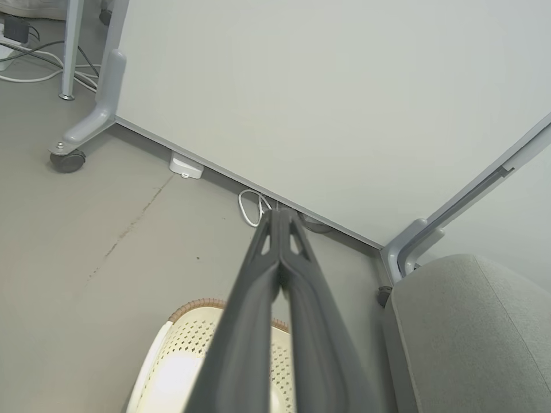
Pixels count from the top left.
<question>Give the depth of the spot at <544, 251> relative to the camera. Answer in inches.</question>
<answer>34.9</answer>
<question>How distant is the spot at <224, 17> from the spot at <383, 373>, in inches?</question>
<answer>35.7</answer>
<question>How far off is the spot at <224, 17> from whoever took this picture, in inches?</question>
<answer>22.9</answer>
<question>Need depth of the spot at <375, 318> from the camera. Answer in inches.</question>
<answer>31.8</answer>
<question>Range to the spot at <383, 373>, in inches?</question>
<answer>26.9</answer>
<question>How far does the camera sit from the spot at <86, 203>, in inches?</question>
<answer>24.2</answer>
<question>Can you measure the spot at <374, 77> to the spot at <544, 251>, in inches?</question>
<answer>34.0</answer>
<question>The spot at <374, 77> — depth, in inches?</question>
<answer>24.5</answer>
